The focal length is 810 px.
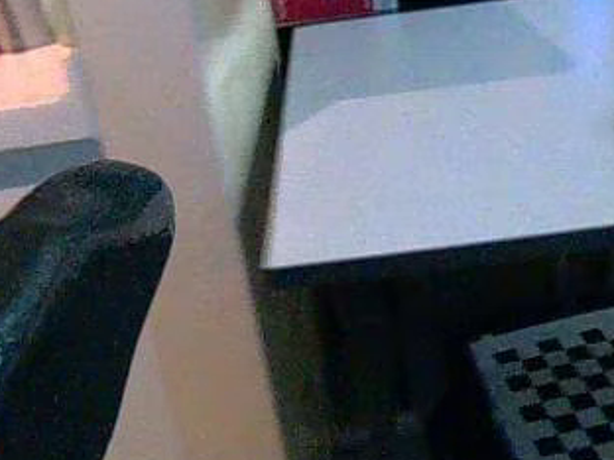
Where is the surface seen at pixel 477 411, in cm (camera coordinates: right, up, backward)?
(23.2, -24.4, -110.7)

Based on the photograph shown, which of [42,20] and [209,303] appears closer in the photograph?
[209,303]

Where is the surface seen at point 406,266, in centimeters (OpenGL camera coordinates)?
(5.9, -2.0, -47.3)

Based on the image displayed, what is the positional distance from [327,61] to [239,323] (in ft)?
1.183

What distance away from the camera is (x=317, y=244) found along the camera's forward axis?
0.500 m

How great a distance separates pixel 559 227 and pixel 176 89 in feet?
0.973

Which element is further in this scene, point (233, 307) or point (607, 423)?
point (607, 423)

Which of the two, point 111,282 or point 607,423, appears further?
point 607,423

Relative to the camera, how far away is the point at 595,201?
0.495 m

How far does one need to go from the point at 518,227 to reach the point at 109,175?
0.415 metres

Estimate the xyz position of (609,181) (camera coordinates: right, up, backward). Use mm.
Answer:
(200, 32, -518)

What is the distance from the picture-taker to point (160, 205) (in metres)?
0.098

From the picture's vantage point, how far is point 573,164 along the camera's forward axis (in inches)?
21.65

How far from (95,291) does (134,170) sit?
0.022 metres

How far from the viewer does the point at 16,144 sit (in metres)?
0.622

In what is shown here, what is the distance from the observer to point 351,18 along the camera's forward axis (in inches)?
46.32

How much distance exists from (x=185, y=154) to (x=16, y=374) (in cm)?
56.6

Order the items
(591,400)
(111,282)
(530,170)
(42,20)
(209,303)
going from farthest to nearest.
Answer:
(591,400) → (42,20) → (209,303) → (530,170) → (111,282)

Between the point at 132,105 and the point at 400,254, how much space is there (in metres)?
0.253

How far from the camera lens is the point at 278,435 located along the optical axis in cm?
75.7

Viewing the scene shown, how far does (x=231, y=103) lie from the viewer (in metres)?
0.722

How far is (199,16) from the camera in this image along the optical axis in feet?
2.062

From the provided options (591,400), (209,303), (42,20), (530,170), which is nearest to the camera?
(530,170)
